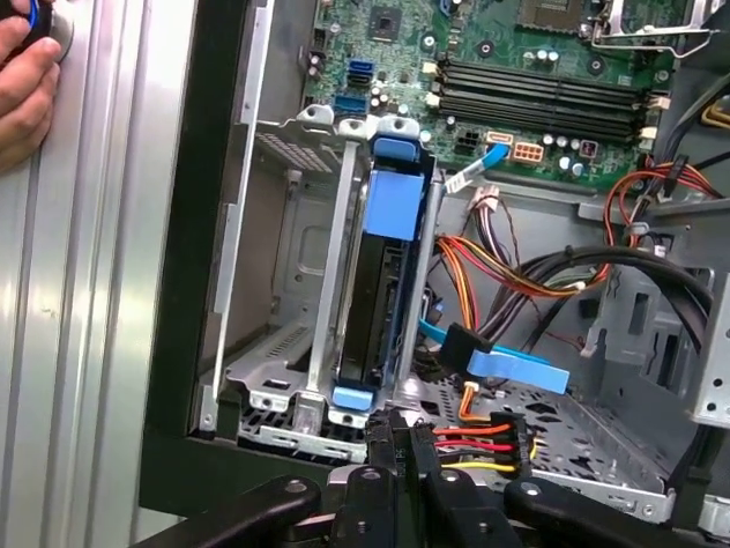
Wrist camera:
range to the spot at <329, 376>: 8.0 in
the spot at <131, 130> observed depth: 13.9 in
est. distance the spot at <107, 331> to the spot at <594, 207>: 15.1 in
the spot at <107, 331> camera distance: 14.4 in
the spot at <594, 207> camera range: 12.6 in
